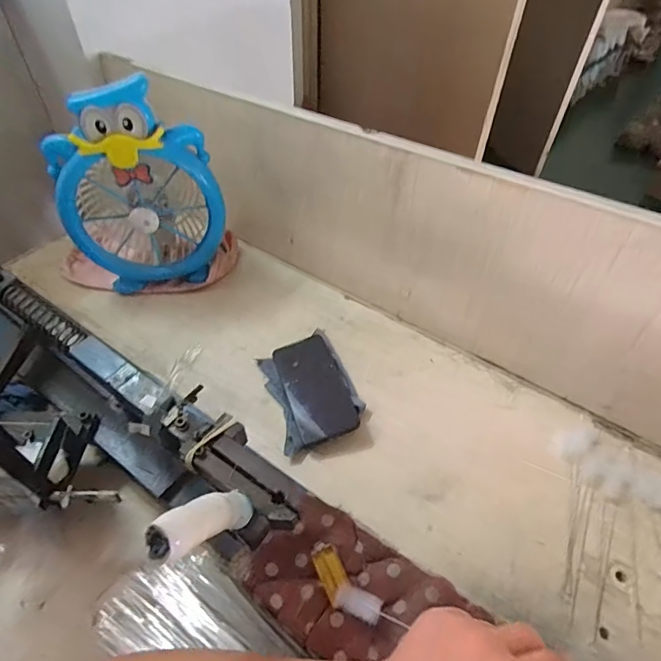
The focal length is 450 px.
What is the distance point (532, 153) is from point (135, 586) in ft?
8.015

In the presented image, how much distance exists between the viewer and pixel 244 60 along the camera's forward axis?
1.173 meters

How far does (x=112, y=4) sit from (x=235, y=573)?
0.907 metres

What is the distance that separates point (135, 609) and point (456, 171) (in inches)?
22.67

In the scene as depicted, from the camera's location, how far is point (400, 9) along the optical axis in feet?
5.080

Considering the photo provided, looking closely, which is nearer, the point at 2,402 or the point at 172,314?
the point at 2,402

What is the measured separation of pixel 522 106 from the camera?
2.089 metres

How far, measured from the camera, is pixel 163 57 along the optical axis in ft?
3.081

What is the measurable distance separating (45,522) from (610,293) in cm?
67.0

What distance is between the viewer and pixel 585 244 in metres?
0.473

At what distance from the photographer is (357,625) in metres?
0.391

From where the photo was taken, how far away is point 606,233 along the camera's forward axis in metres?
0.454

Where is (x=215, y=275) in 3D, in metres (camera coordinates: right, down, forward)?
(-0.200, -0.095, 0.776)

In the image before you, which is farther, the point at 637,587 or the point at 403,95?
the point at 403,95

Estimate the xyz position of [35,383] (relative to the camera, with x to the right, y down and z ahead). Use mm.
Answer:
(-404, 72, 613)

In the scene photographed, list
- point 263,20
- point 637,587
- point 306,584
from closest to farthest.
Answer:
point 306,584, point 637,587, point 263,20

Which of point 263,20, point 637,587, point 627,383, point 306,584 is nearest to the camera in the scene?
point 306,584

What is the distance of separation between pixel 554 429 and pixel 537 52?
6.440 ft

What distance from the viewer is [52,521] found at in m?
0.493

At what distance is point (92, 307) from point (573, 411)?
0.739 meters

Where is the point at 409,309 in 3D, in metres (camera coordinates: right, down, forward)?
(0.120, -0.032, 0.680)

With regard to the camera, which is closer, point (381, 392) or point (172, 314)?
point (381, 392)

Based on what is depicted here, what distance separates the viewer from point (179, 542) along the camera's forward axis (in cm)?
25.3
